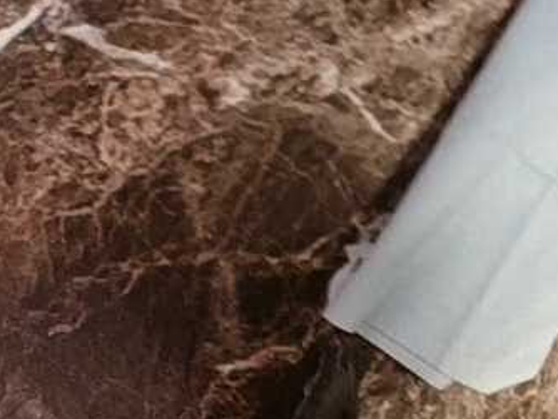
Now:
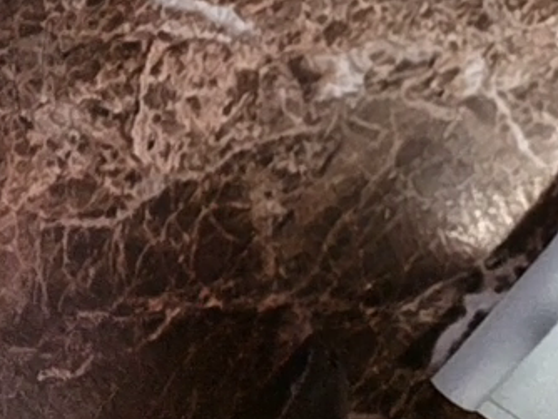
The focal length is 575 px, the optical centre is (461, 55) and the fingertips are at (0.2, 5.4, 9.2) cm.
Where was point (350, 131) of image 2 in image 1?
[244, 128]
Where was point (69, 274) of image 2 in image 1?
[65, 251]
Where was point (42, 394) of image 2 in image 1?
[53, 347]
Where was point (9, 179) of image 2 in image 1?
[21, 188]
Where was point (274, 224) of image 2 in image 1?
[199, 200]
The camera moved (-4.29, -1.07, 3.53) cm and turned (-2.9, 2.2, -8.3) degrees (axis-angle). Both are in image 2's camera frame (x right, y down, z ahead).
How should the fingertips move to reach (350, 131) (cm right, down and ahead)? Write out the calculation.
In image 1: (244, 128)
Lens distortion: too large to triangulate
Estimated depth ~ 10.4 cm
Right of the camera = (x - centre x) * depth / focal length = (350 - 461) * 10.4 / 575 = -2.0 cm
Down from the camera = (y - centre y) * depth / focal length = (131 - 55) * 10.4 / 575 = 1.4 cm
Offset = (right, down, depth) - fingertips = (-2.0, 1.4, 10.4) - (0.2, 5.4, 9.2) = (-2.2, -4.0, 1.2) cm
Would the fingertips close on that exact spot? no
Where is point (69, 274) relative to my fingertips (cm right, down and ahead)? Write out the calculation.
In image 1: (65, 251)
Lens distortion: large, but it has little effect on this depth
Corrected for the turn = (65, 251) rotated by (2.9, -2.2, 8.3) degrees = (15, 163)
Shift in y = 163 - 274 = -111 px
Pixels from centre = 163 - 55 = 108 px
Depth = (focal length * move down - pixels from centre * move ahead) / shift = (575 * (-1.07) - 108 * 3.53) / (-111) = (-615.25 - 381.24) / (-111) = -996.49 / (-111) = 9.0 cm
Right of the camera ~ -7.8 cm
Down from the camera ~ 4.3 cm
Offset = (right, down, depth) - fingertips = (-7.8, 4.3, 9.0) - (0.2, 5.4, 9.2) = (-8.0, -1.1, -0.2) cm
Would the fingertips close on that exact spot? no
